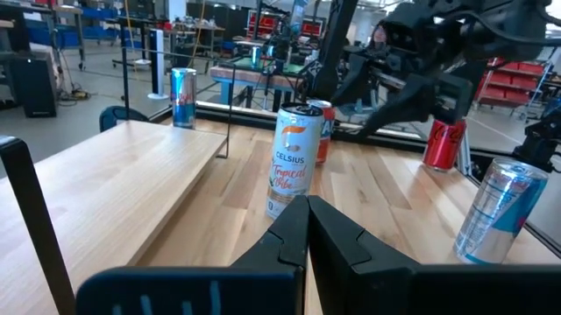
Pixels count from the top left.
[request] How far must the jaws travel forward to reach the level of the white can in inches? Roughly is fine.
[reply] 9 inches
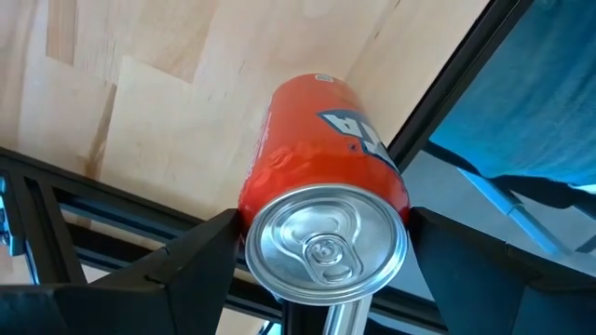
[request] How far must the jaws travel forward to reach the level of the black frame rail in inches? Roughly is fine.
[reply] 4 inches
